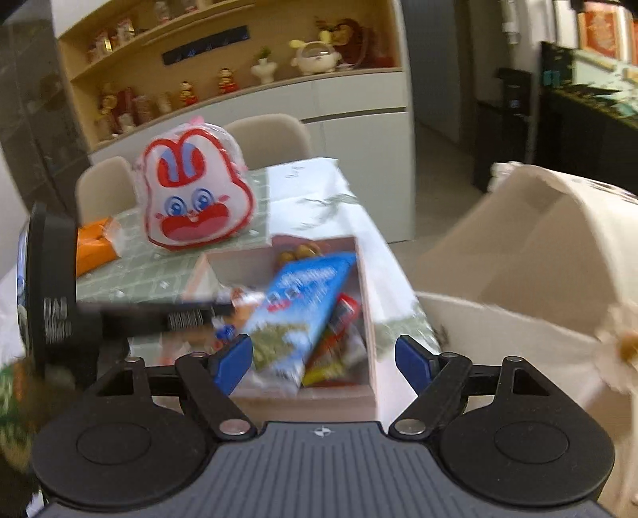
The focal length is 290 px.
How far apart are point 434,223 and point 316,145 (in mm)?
921

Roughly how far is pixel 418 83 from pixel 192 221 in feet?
9.827

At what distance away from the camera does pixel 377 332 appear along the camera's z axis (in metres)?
0.308

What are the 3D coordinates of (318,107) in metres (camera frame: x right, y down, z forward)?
(-0.015, -0.733, 1.216)

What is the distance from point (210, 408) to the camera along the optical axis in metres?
0.061

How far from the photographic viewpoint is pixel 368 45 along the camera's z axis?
1207mm

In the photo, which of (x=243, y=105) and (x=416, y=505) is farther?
(x=243, y=105)

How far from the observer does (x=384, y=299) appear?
0.340 meters

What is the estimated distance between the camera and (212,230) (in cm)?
47.9

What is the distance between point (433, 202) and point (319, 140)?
104.8 centimetres

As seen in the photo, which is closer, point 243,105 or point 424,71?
point 243,105

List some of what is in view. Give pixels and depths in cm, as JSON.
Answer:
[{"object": "blue packet", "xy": [302, 307], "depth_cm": 25.3}]

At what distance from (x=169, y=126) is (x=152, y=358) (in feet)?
4.232

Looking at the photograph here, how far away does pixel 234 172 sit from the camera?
0.459 metres

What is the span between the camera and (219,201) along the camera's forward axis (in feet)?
1.512

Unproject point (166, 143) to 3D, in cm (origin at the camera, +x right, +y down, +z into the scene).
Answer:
(-24.6, -19.8, 39.5)

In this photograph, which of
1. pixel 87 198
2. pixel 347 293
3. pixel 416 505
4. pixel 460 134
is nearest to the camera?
pixel 416 505

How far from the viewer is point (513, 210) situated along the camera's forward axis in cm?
48.0
